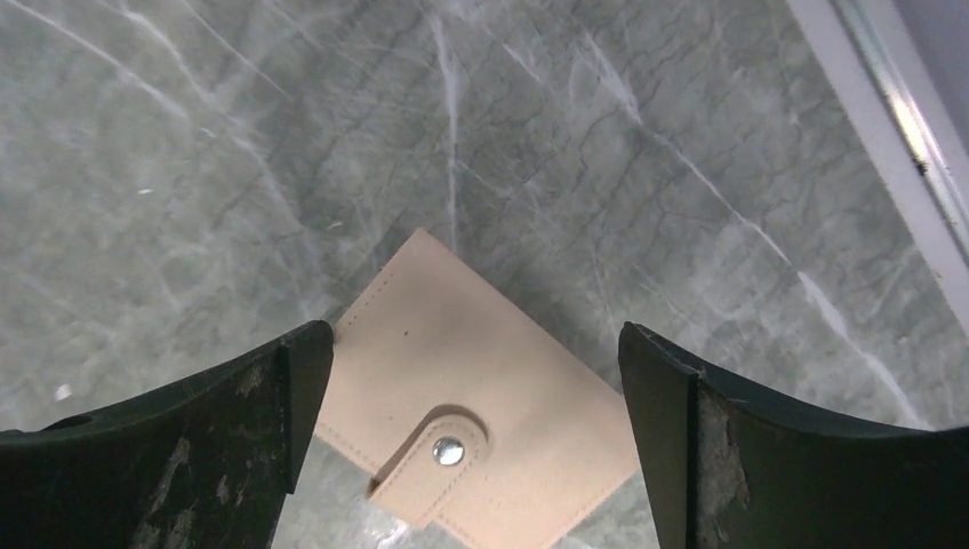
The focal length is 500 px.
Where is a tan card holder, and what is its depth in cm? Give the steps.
Position in the image: (479, 422)
Opposite edges: (342, 318), (580, 520)
Apparent size = sqrt((580 - 342)**2 + (520 - 318)**2) = 312 px
Real size ~ 10.4 cm
Distance from the camera = focal length * real size / apparent size = 500 * 10.4 / 312 = 16.7 cm
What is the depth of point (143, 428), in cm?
7.3
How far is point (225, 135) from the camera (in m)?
0.150
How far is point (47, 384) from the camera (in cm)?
16.3
